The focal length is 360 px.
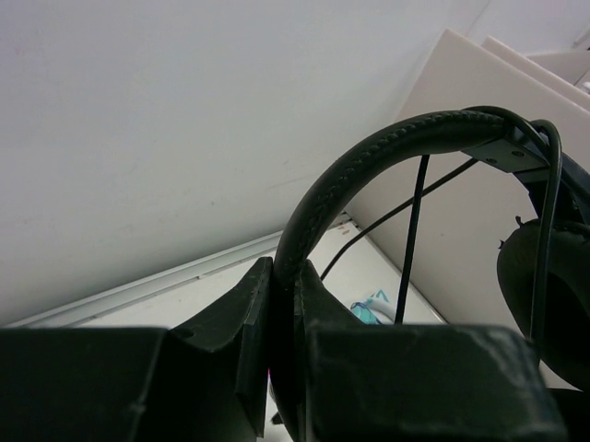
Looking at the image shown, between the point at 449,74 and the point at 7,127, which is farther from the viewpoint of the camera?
the point at 449,74

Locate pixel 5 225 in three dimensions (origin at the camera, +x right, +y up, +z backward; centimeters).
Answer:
(-40.9, 0.1, -49.7)

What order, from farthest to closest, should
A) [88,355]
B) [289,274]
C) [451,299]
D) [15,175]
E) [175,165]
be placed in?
[451,299]
[175,165]
[15,175]
[289,274]
[88,355]

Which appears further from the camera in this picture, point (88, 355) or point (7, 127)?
point (7, 127)

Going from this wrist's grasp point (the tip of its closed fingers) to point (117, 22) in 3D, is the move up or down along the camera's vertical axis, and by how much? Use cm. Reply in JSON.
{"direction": "up", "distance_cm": 24.9}

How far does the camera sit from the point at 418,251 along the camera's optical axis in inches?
39.98

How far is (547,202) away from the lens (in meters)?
0.148

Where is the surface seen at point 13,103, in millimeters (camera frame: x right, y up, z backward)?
(-321, 138, -402)

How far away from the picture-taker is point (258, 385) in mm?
94

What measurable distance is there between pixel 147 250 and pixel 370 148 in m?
0.684

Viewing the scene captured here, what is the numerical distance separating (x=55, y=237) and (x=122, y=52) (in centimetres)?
31.1

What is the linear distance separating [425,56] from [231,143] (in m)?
0.513

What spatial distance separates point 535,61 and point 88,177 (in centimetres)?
122.2

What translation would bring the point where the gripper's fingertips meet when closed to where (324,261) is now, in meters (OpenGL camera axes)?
(0.074, -0.077, -0.783)

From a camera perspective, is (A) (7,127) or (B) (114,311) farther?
(B) (114,311)

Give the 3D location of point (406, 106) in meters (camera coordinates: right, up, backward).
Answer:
(0.277, 0.305, -0.915)

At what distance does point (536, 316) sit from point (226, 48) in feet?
1.650

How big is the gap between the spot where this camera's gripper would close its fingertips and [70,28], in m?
0.406

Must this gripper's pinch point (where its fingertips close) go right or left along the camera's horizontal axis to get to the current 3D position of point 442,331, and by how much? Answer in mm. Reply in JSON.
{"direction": "right", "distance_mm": 20}

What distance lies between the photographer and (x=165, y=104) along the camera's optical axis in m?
0.518

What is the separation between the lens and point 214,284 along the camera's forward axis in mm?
779

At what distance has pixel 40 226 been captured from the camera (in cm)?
53.3

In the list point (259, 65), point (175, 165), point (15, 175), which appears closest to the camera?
point (15, 175)

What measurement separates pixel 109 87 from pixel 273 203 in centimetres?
47.7

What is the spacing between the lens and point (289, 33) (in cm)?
55.8

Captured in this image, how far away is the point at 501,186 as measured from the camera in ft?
2.631

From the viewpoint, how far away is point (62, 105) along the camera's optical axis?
1.424ft
